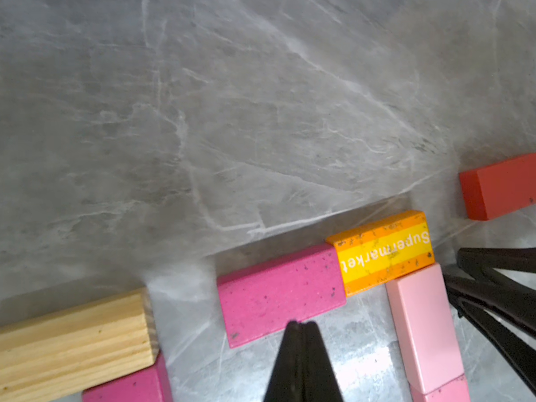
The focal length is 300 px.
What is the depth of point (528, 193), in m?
0.19
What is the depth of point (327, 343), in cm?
16.3
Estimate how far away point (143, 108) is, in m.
0.15
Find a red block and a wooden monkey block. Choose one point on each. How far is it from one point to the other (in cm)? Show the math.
Red block: pixel (501, 188), depth: about 18.7 cm
Wooden monkey block: pixel (55, 354), depth: about 11.8 cm
Offset in the image plane: about 23.1 cm
Depth offset = 18.7 - 11.8 = 6.9 cm
Total distance = sqrt(offset in the image plane^2 + depth offset^2) = sqrt(23.1^2 + 6.9^2) = 24.1 cm
